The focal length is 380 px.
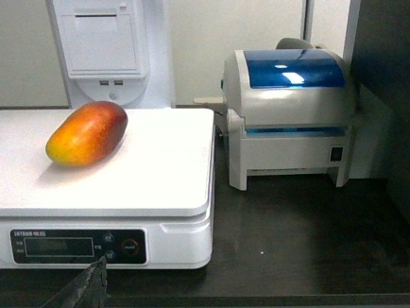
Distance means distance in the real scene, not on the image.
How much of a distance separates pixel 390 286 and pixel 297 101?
24.6 cm

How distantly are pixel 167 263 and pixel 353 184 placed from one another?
0.323 meters

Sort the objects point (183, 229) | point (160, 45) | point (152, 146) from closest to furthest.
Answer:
point (183, 229)
point (152, 146)
point (160, 45)

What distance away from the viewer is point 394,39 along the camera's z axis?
0.374 metres

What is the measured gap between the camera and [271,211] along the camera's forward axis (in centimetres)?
50.5

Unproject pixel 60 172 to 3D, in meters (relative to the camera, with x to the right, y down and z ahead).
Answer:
(-0.159, 0.021, 0.426)

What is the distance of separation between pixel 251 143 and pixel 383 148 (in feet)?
0.622

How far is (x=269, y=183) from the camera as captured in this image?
1.876ft

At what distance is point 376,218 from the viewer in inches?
18.96

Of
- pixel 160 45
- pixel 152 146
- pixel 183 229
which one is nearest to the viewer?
pixel 183 229

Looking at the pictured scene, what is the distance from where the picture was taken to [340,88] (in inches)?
19.56

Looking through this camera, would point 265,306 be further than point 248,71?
No

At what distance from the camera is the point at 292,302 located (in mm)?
372

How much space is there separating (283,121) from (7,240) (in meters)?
0.346

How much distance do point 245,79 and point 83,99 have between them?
319 mm

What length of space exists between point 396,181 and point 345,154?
7.6 cm

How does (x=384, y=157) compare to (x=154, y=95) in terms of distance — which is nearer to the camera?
(x=384, y=157)

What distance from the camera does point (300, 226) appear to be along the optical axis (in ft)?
1.548

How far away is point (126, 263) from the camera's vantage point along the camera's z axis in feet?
1.221

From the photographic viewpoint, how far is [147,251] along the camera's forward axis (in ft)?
1.207

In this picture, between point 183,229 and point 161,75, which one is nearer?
point 183,229

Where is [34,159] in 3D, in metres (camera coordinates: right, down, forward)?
(-0.199, 0.007, 0.457)

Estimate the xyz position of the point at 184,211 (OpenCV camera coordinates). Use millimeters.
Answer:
(-19, 54, 359)
